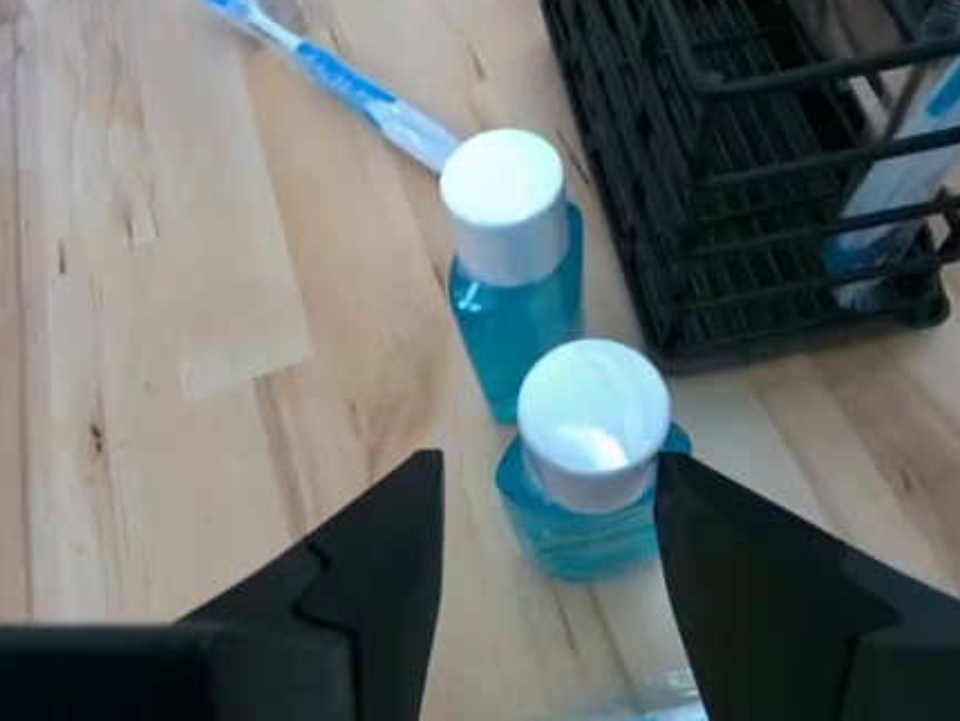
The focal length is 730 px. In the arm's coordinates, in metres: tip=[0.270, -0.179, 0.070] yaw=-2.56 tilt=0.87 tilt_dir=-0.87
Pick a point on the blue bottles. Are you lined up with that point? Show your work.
Blue bottles: pixel (551, 397)
Spot straight below the gripper: (552, 478)
Gap right in the picture ≈ 0.002 m
Gap up in the picture ≈ 0.010 m
Picture right, in the arm's axes = (cos(yaw), sin(yaw)) = (cos(-2.56), sin(-2.56)) = (-0.836, -0.549)
Picture up, in the arm's axes = (-sin(yaw), cos(yaw)) = (0.549, -0.836)
Move = gap right · picture right + gap up · picture up = 0.002 · (-0.836, -0.549) + 0.010 · (0.549, -0.836) = (0.004, -0.009) m
Target = tip + move = (0.270, -0.179) + (0.004, -0.009) = (0.274, -0.188) m
Length of the move = √(0.004² + (-0.009)²) = 0.010 m
Lined up (within 0.02 m)? 0.010 < 0.02, so yes
